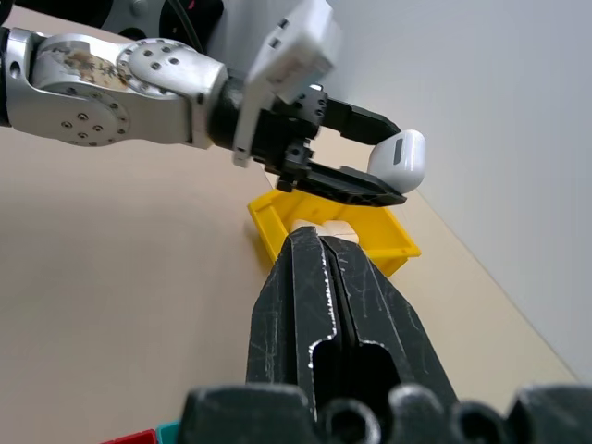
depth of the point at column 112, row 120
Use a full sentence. Relative to the camera, the point at column 112, row 120 sits at a depth of 233 mm.
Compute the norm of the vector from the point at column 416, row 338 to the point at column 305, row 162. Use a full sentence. Between the point at column 416, row 338 and the point at column 305, row 162, the distance is 184 mm.
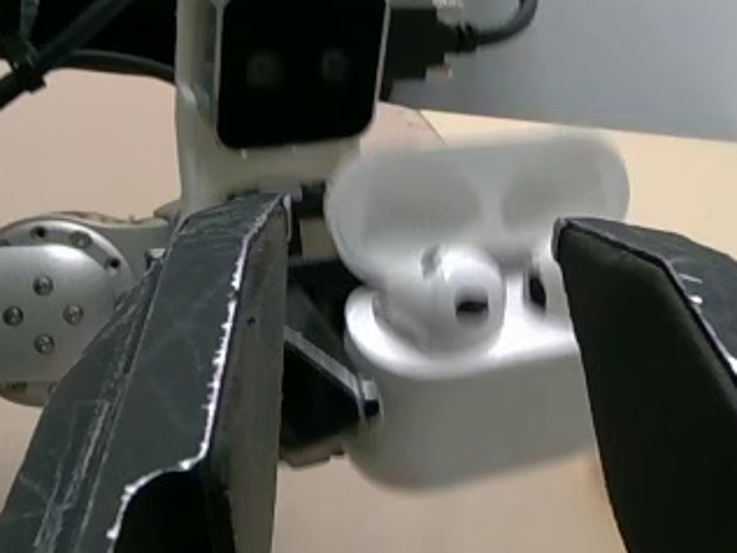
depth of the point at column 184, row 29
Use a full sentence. Relative to the camera, the point at column 184, row 29 sits at a depth of 206 mm.
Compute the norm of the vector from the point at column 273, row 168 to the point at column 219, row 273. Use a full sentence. Between the point at column 273, row 168 and the point at column 219, row 273, the distance is 147 mm.
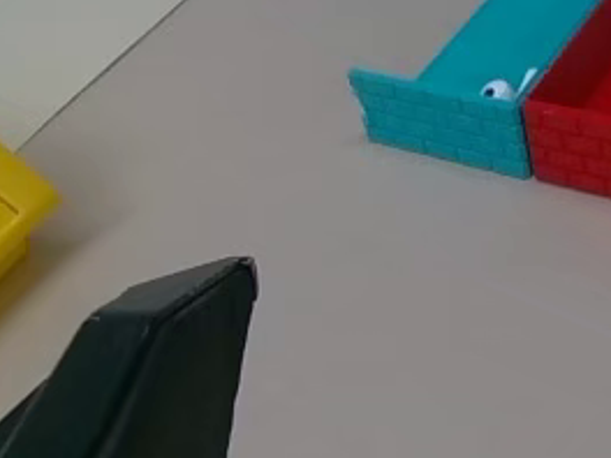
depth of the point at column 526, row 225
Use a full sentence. Relative to the camera, the point at column 526, row 225 sits at a depth of 295 mm.
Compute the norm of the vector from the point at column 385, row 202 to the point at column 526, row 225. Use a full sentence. Between the point at column 385, row 202 and the point at column 526, row 225, the distance is 54 mm.
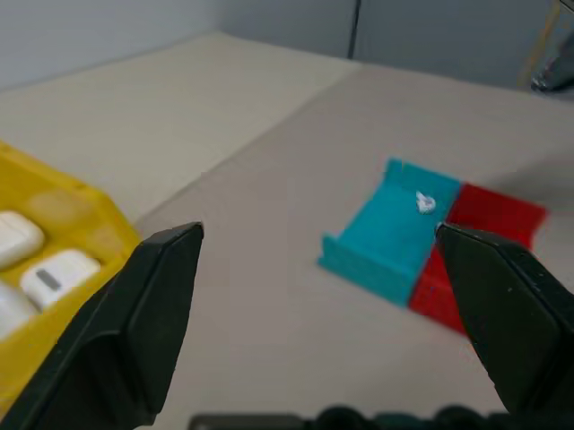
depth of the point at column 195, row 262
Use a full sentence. Relative to the camera, the point at column 195, row 262 sits at a depth of 94 mm.
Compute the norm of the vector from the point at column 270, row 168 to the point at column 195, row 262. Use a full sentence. Between the point at column 270, row 168 and the point at column 195, row 262, the distance is 299 mm.
